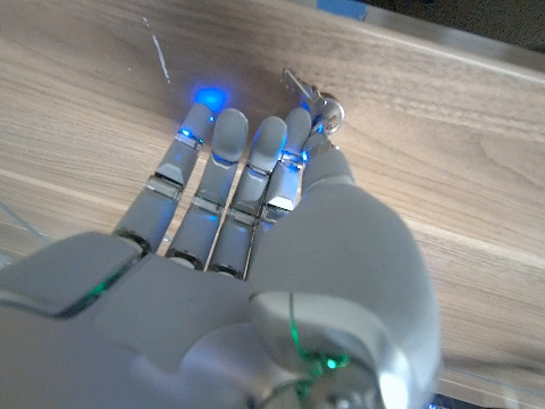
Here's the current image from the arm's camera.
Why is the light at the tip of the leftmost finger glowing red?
It's blue, not red.
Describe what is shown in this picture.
A grey robotic hand with glowing lights reaches toward a key on a ring lying on a wood-grain surface.
Say the depth of point (x=120, y=116). Round it.
Around 19 centimeters
Give me the range from the camera to the small silver key at (x=303, y=88). Round it.
Around 14 centimeters
Which object lies further away from the lens, point (x=18, y=248) or point (x=6, y=33)?
Point (x=18, y=248)
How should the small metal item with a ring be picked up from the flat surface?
Pinch the ring gently between the thumb and a finger, then lift it straight up.
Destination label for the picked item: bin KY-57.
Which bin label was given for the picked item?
Bin KY-57
